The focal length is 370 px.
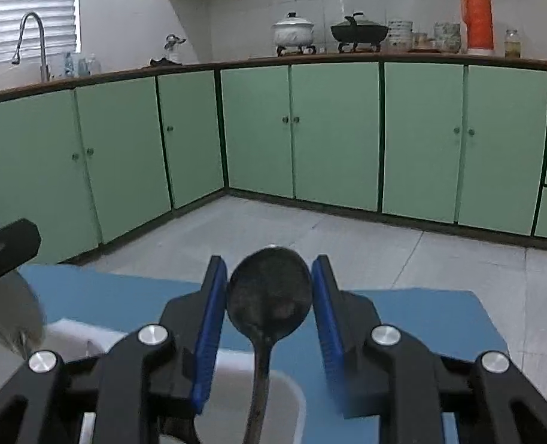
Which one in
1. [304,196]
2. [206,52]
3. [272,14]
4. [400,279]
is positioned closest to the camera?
[400,279]

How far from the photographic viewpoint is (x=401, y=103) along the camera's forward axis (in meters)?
1.44

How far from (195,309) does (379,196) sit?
166.2 centimetres

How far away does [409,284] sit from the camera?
124.3cm

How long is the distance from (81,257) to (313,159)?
3.981ft

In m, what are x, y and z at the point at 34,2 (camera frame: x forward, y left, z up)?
(1.381, 1.283, 1.119)

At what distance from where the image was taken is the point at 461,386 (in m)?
0.07

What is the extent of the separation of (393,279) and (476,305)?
98.3cm

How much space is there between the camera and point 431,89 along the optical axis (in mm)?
1338

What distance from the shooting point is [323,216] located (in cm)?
184.6

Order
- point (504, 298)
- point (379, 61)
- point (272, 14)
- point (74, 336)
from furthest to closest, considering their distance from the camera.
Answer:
point (272, 14)
point (379, 61)
point (504, 298)
point (74, 336)

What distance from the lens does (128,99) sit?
1.49 m

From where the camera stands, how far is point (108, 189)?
150.0cm

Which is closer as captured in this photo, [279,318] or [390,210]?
[279,318]

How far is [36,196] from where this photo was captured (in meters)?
1.23

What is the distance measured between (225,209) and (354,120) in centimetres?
85.7

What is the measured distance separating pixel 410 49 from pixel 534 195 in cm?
84.0

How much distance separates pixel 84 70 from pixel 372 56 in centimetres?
151.4

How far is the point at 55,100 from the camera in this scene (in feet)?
3.92

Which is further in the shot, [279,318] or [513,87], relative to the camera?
[513,87]

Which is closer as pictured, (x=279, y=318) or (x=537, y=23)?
(x=279, y=318)

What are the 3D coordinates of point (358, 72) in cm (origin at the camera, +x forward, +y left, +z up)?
(148.9, -37.6, 65.2)

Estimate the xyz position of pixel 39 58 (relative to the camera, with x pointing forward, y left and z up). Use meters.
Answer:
(1.472, 1.215, 0.803)
